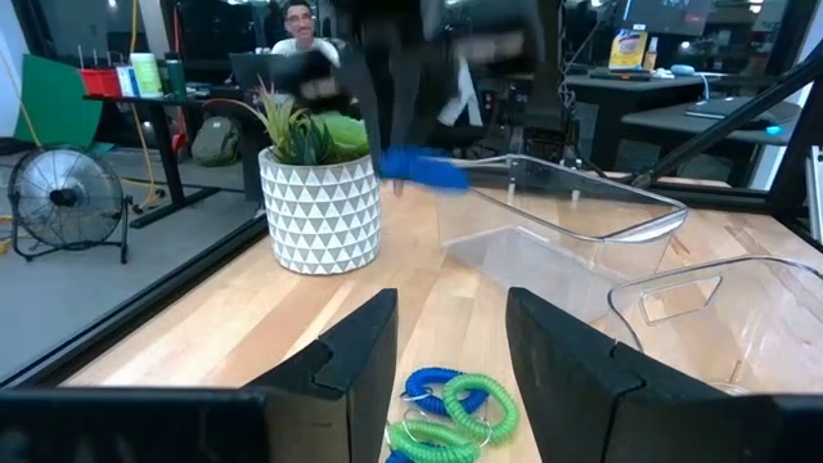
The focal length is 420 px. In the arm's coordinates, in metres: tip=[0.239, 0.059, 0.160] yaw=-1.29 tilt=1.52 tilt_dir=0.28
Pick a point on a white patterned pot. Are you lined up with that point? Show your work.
White patterned pot: at (319, 193)
Spot straight below the gripper: below the image
Offset right in the image ≈ -0.107 m
Offset up in the image ≈ 0.312 m
Image right, in the arm's axes = (cos(yaw), sin(yaw)) = (cos(-1.29), sin(-1.29)) = (0.277, -0.961)
Image up, in the arm's axes = (-sin(yaw), cos(yaw)) = (0.961, 0.277)
Move = offset right × image right + offset up × image up = -0.107 × (0.277, -0.961) + 0.312 × (0.961, 0.277) = (0.270, 0.189) m
Target = tip + move = (0.239, 0.059) + (0.270, 0.189) = (0.509, 0.248) m
Length of the move = √(0.270² + 0.189²) = 0.330 m
Lined up (within 0.02 m)? 0.330 ≥ 0.02, so no
